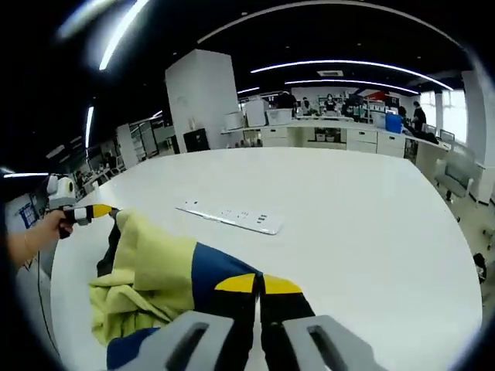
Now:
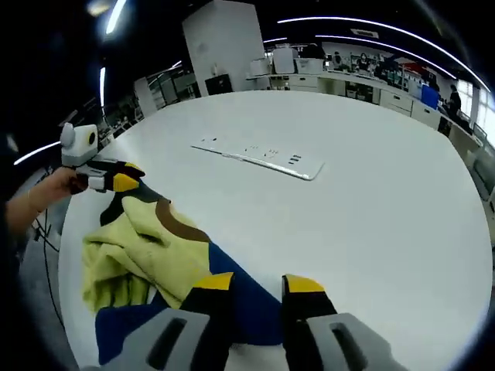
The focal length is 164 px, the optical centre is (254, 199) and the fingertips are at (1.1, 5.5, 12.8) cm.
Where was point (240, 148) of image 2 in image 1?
[218, 211]
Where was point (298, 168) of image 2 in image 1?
[264, 226]
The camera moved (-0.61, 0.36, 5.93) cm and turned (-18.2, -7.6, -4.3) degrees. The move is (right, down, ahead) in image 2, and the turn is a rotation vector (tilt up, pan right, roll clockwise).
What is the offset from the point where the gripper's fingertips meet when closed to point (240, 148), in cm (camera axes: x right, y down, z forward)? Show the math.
In image 1: (218, 211)
Lens distortion: small
Without the rotation = (218, 211) rotated by (18.2, 7.6, 4.3) degrees = (241, 156)
Parallax in y = 156 − 148 = 8 px, too small to triangulate
Estimated depth ≈ 29.9 cm
Right of the camera ≈ -2.6 cm
Down from the camera ≈ -9.6 cm
From the fingertips = (right, down, depth) − fingertips = (-2.6, -9.6, 29.9) − (1.1, 5.5, 12.8) = (-3.7, -15.1, 17.1) cm
Is that point where the fingertips would close? no
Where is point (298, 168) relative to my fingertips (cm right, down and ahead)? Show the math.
In image 1: (264, 226)
Lens distortion: too large to triangulate
Estimated depth ≈ 22.9 cm
Right of the camera ≈ 6.3 cm
Down from the camera ≈ -4.4 cm
From the fingertips = (right, down, depth) − fingertips = (6.3, -4.4, 22.9) − (1.1, 5.5, 12.8) = (5.2, -9.9, 10.1) cm
Is that point where the fingertips would close? no
